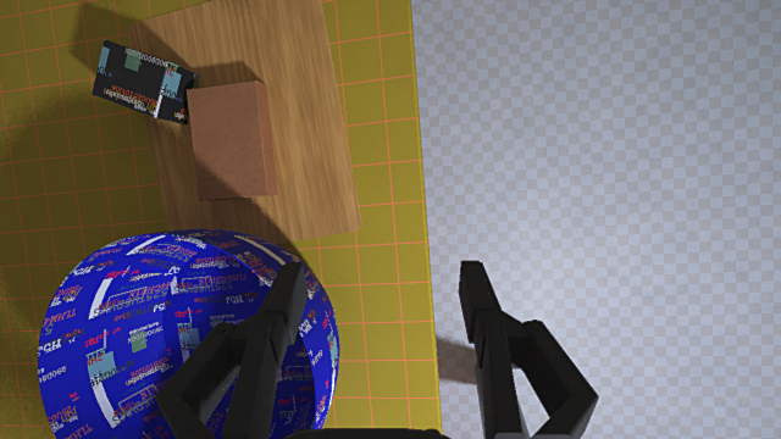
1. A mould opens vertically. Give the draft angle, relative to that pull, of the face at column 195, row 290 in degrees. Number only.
90
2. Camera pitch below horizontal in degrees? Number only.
80
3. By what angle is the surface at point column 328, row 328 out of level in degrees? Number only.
82
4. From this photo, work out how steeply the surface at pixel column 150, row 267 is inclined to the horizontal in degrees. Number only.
76
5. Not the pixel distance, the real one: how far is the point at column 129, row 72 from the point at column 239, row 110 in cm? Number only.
11
